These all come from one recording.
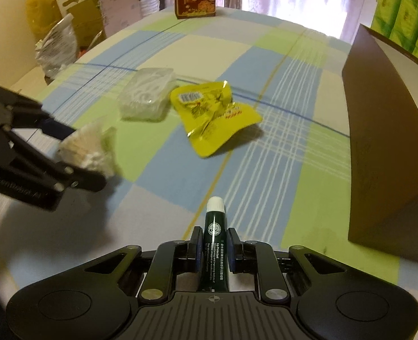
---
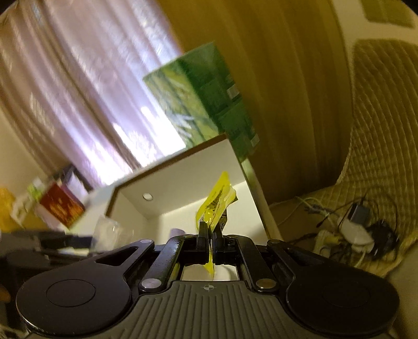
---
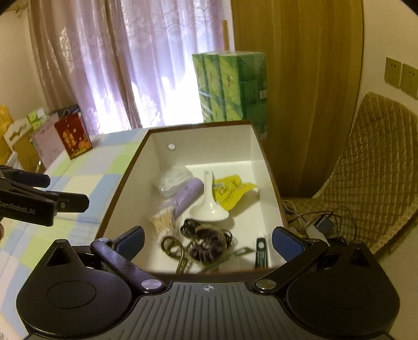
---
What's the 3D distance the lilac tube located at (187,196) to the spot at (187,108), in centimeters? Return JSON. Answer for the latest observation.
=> {"estimate_cm": 126.5}
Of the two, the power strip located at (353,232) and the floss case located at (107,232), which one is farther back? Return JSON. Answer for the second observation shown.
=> {"estimate": "power strip"}
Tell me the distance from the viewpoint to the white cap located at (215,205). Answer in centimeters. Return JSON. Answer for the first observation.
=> {"estimate_cm": 17.1}
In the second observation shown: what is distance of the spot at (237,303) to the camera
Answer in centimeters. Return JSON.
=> {"estimate_cm": 4.8}
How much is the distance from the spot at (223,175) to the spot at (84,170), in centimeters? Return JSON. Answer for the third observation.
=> {"estimate_cm": 46.4}
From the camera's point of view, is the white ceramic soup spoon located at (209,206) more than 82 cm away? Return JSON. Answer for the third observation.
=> {"estimate": false}
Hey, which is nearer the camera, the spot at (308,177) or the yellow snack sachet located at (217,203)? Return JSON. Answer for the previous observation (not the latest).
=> {"estimate": "yellow snack sachet located at (217,203)"}
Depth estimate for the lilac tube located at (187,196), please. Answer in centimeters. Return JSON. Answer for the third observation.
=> {"estimate_cm": 40.1}
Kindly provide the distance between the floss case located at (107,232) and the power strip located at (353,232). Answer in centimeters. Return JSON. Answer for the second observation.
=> {"estimate_cm": 55.6}
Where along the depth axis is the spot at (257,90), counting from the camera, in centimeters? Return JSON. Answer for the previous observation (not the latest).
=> {"estimate_cm": 51.1}
